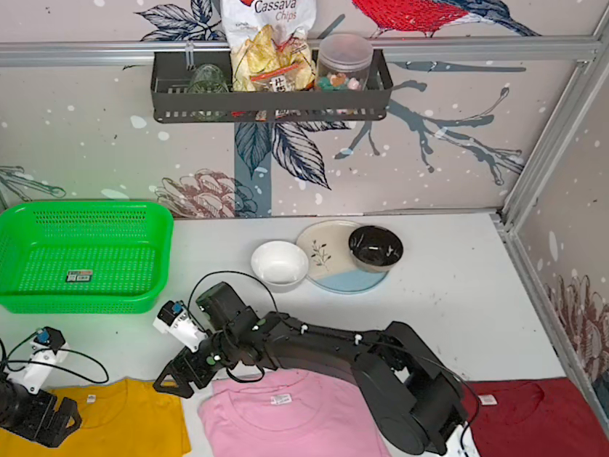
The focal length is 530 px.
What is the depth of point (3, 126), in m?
1.085
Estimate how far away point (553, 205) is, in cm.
115.9
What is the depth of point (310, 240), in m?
1.184
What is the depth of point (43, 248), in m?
1.183
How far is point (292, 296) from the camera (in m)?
1.080
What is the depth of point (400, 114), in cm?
110.8
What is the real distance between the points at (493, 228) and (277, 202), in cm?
49.8
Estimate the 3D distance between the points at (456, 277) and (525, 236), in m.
0.272
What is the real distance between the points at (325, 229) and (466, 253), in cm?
32.0
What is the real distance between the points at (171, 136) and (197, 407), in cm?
56.8
